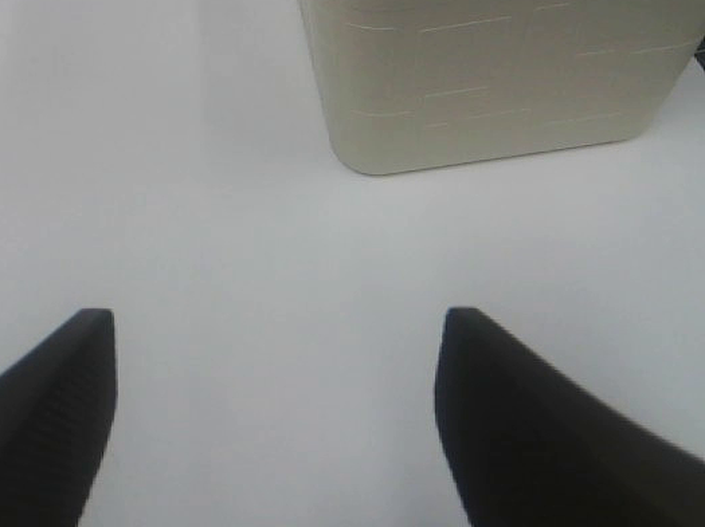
(1) Give me the side offset to the beige bin near (492, 56), measured from the fingertips. Use m. Digits only. Positive means right.
Solution: +0.12
(2) Along the line the hand is pointing, how far ahead of the fingertips does the beige bin near (492, 56) lie (m)? Digits only.
Solution: 0.25
